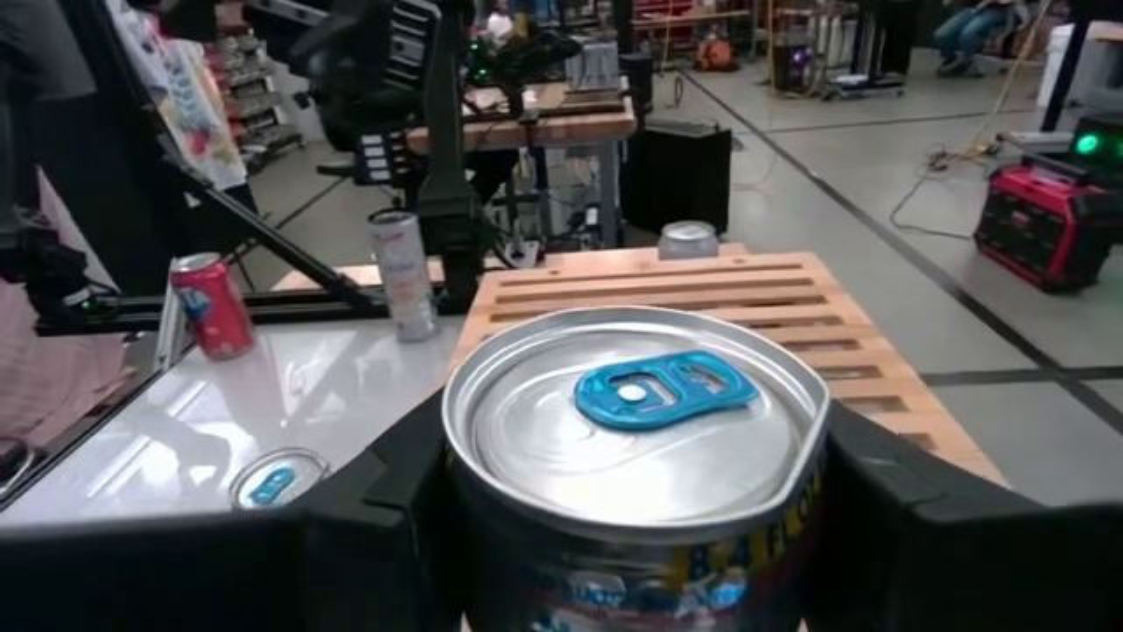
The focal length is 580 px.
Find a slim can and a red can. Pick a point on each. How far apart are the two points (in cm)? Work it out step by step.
Slim can: pixel (395, 229), depth ~ 58.9 cm
Red can: pixel (204, 288), depth ~ 61.1 cm
Offset in the image plane ~ 22.1 cm
Depth offset = 61.1 - 58.9 = 2.2 cm
Total distance = sqrt(offset in the image plane**2 + depth offset**2) = sqrt(22.1**2 + 2.2**2) = 22.2 cm
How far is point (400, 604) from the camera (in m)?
0.061
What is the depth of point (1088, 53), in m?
2.196
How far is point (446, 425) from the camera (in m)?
0.079
